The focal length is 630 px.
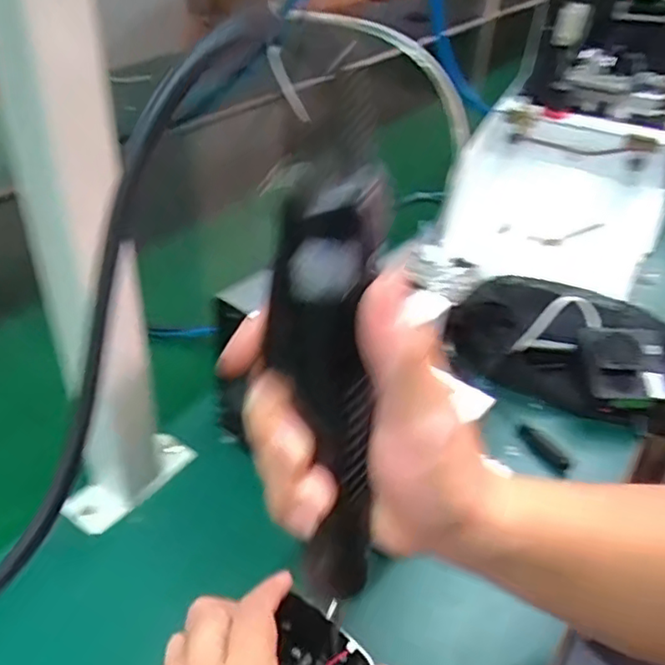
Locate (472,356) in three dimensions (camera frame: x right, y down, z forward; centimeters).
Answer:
(13.4, 2.3, 60.8)

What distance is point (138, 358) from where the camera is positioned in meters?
0.41

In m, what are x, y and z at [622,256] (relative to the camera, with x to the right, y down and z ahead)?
(0.410, -0.108, 0.895)

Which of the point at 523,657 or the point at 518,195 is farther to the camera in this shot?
the point at 518,195

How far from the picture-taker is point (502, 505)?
0.28 m

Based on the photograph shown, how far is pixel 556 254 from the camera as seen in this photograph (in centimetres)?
81.2

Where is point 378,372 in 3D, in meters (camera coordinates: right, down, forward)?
(0.017, 0.015, 0.239)

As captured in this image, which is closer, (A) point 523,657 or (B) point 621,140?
(A) point 523,657

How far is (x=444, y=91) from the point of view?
586mm

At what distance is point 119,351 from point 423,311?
0.22m

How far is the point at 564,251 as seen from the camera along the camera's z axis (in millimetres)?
815

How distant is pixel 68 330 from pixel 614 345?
0.46 m

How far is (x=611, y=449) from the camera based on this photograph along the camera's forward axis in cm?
56.6

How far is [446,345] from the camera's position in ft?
2.01

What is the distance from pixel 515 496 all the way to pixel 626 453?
331mm

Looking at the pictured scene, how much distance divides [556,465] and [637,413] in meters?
0.10

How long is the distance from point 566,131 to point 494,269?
0.639ft

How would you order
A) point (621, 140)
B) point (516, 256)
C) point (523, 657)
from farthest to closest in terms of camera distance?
point (516, 256), point (621, 140), point (523, 657)

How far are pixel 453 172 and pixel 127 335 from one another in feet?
1.62

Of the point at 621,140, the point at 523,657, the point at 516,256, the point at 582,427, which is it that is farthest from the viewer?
the point at 516,256

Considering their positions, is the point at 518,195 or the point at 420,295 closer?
the point at 420,295

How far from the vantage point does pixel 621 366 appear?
567mm

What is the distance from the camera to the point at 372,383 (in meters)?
0.24
